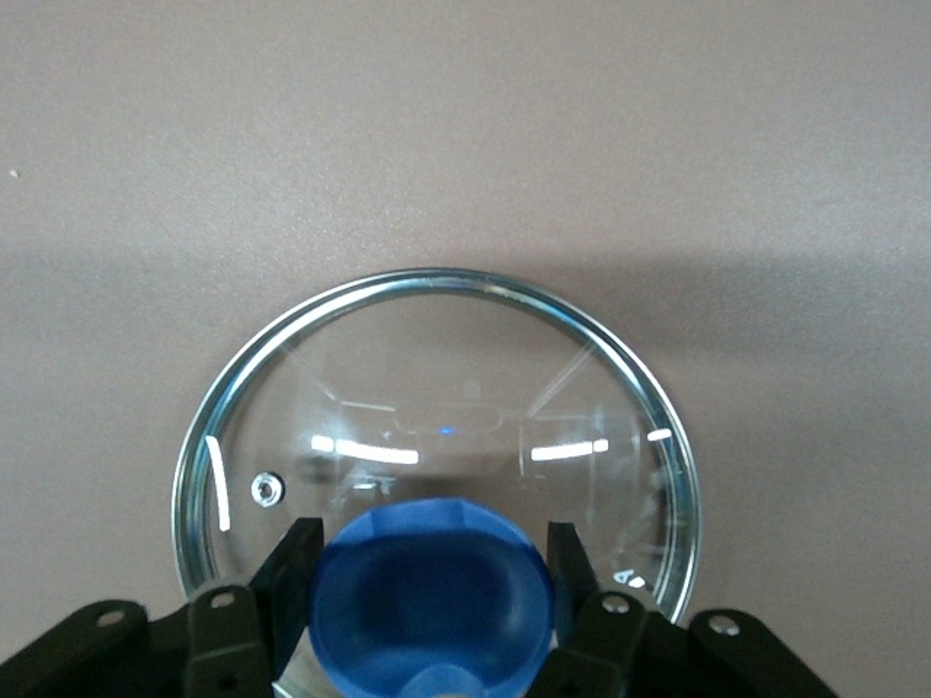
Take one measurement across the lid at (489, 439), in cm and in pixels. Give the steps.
Physical size: about 16.3 cm
Opposite edges: (191, 425), (688, 450)
Size in the image = sqrt((688 - 191)^2 + (450 - 425)^2) = 498 px
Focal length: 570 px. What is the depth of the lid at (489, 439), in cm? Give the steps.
Depth = focal length * physical size / size in the image = 570 * 16.3 / 498 = 18.7 cm
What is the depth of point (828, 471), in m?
0.19
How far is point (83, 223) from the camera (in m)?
0.19
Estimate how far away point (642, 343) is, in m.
0.18
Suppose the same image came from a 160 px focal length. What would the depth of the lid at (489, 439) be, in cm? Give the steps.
Depth = focal length * physical size / size in the image = 160 * 16.3 / 498 = 5.2 cm
